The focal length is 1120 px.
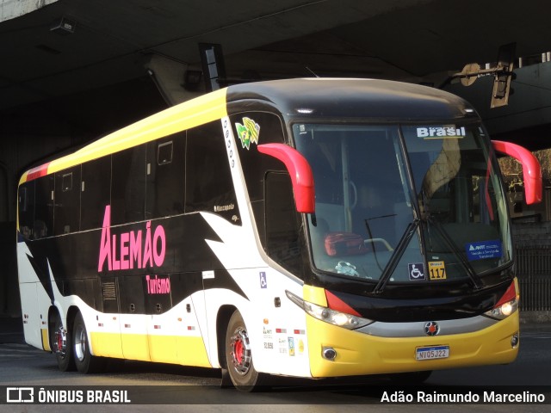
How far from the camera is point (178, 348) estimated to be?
13352mm

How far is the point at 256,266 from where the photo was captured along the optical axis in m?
11.4

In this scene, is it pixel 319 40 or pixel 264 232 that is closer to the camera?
pixel 264 232

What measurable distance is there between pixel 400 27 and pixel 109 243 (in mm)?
14679

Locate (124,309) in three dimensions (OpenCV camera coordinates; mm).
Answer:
(-2030, 1383, 15078)

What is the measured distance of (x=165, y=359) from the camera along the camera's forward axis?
45.1ft

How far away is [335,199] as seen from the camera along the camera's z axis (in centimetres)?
1071

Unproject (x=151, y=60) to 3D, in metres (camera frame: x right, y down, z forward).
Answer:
(-2.93, -3.46, 26.59)

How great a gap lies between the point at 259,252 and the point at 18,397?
3257 mm

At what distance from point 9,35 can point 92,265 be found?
1149 cm

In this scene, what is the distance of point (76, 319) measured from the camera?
56.4 ft

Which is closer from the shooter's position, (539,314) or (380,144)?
(380,144)

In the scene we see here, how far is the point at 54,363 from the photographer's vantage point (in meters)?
19.7

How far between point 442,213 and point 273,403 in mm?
2468

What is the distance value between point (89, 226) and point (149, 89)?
726 inches

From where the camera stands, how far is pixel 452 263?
10703 mm

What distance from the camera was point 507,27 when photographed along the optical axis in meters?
27.3

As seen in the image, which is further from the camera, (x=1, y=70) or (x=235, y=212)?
(x=1, y=70)

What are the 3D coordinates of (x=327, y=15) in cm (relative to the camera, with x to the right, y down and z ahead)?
(108, -396, 2331)

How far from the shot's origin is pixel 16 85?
3172 cm

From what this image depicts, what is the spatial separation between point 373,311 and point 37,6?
51.1 feet
